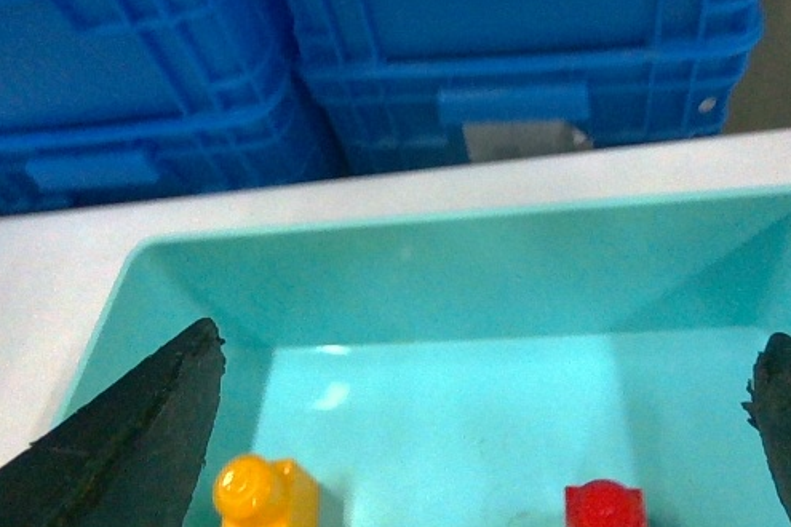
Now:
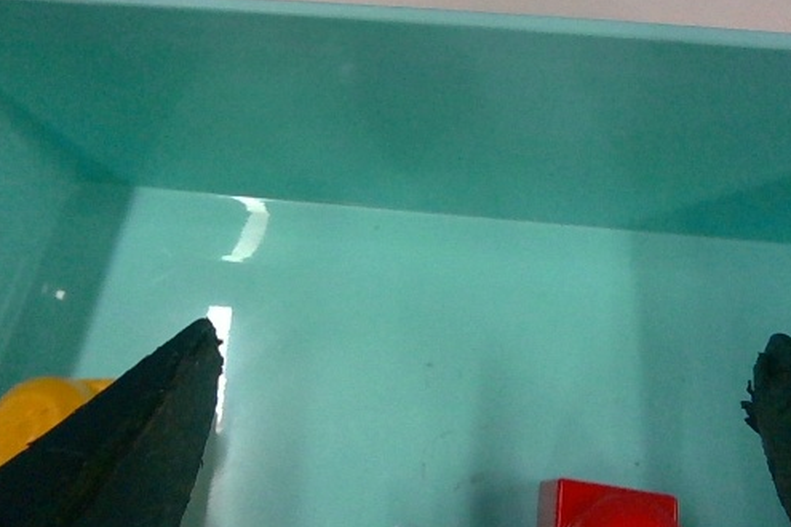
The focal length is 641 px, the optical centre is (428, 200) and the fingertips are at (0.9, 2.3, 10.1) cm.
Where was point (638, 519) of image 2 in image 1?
[609, 493]
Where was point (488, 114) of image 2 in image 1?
[497, 269]
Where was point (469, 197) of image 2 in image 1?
[496, 326]
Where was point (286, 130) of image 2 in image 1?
[371, 298]
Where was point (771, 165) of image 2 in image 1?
[681, 270]
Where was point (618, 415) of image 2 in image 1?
[614, 459]
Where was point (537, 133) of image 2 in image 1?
[531, 276]
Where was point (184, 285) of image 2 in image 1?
[312, 409]
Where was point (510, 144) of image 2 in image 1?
[516, 286]
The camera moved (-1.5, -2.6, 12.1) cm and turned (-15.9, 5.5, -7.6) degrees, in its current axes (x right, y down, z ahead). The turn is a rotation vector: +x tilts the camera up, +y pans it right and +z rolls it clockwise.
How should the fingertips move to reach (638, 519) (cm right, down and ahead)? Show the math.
In image 1: (609, 493)
Lens distortion: small
With the camera's turn undone = (609, 493) rotated by (15.9, -5.5, 7.6) degrees = (507, 309)
Parallax in y = 309 - 519 = -210 px
Pixels from centre = 309 - 200 = 109 px
Depth = (focal length × move down - pixels from centre × move ahead) / parallax = (641 × (-2.6) - 109 × 12.1) / (-210) = (-1666.6 - 1318.9) / (-210) = -2985.5 / (-210) = 14.2 cm
Right of the camera = (x - centre x) × depth / focal length = (638 - 428) × 14.2 / 641 = 4.7 cm
Down from the camera = (y - centre y) × depth / focal length = (519 - 200) × 14.2 / 641 = 7.1 cm
Offset = (right, down, depth) - fingertips = (4.7, 7.1, 14.2) - (0.9, 2.3, 10.1) = (3.8, 4.8, 4.1) cm
Would the fingertips close on that exact spot? no
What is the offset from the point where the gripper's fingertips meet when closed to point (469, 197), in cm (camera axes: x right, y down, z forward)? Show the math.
In image 1: (496, 326)
Lens distortion: small
With the camera's turn undone = (496, 326) rotated by (15.9, -5.5, 7.6) degrees = (428, 150)
Parallax in y = 150 - 197 = -47 px
Pixels from centre = 150 - 200 = -50 px
Depth = (focal length × move down - pixels from centre × move ahead) / parallax = (641 × (-2.6) - (-50) × 12.1) / (-47) = (-1666.6 - (-605)) / (-47) = -1061.6 / (-47) = 22.6 cm
Right of the camera = (x - centre x) × depth / focal length = (469 - 428) × 22.6 / 641 = 1.4 cm
Down from the camera = (y - centre y) × depth / focal length = (197 - 200) × 22.6 / 641 = -0.1 cm
Offset = (right, down, depth) - fingertips = (1.4, -0.1, 22.6) - (0.9, 2.3, 10.1) = (0.5, -2.4, 12.5) cm
Would the fingertips close on that exact spot? no
